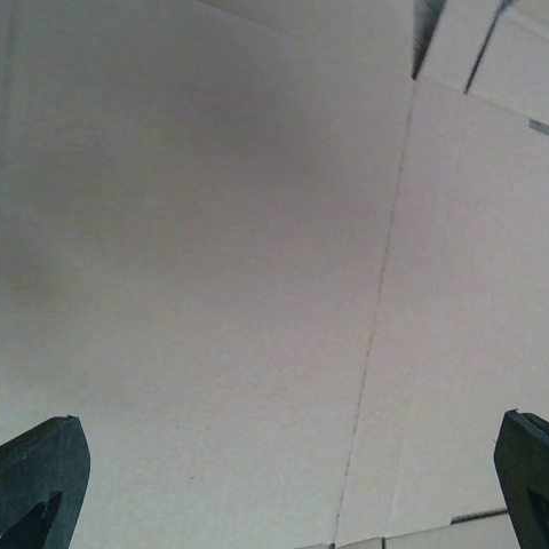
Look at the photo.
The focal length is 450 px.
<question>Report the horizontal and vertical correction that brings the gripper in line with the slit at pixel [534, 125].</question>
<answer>11.5 cm right and 4.9 cm up, roughly.</answer>
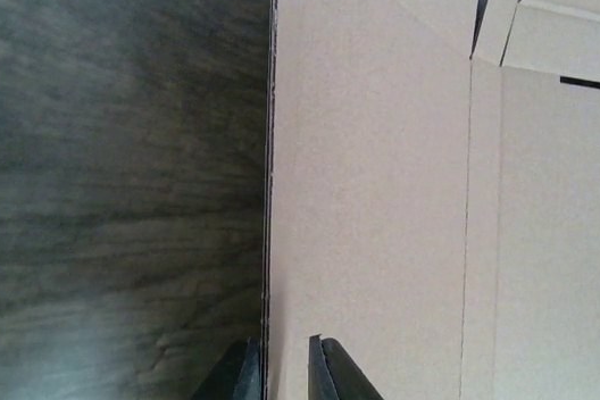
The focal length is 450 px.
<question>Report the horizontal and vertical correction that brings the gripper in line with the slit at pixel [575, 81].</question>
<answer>15.9 cm right and 3.1 cm up, roughly.</answer>
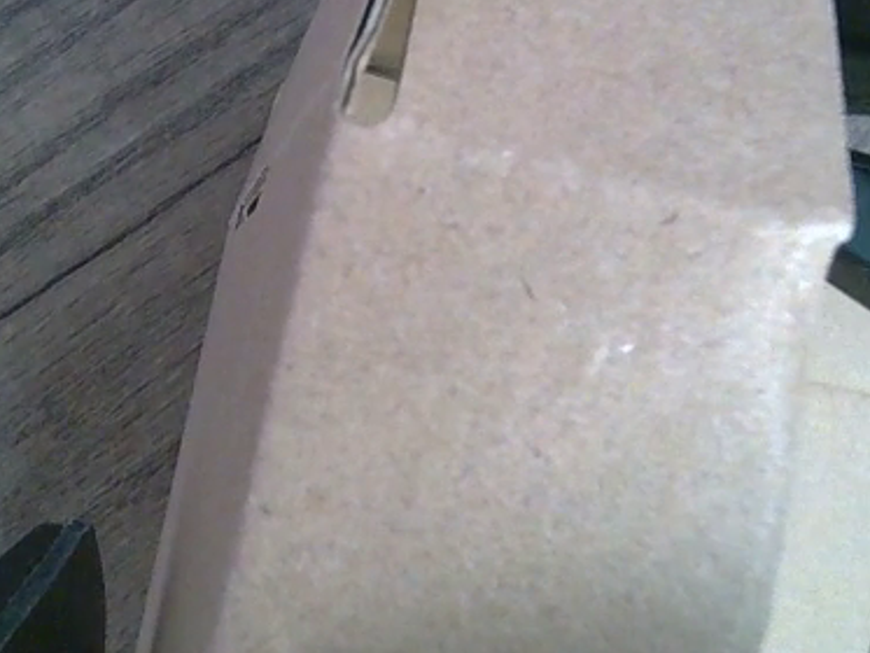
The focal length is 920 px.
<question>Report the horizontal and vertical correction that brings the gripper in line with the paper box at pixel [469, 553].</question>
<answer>0.8 cm right and 3.6 cm up, roughly.</answer>
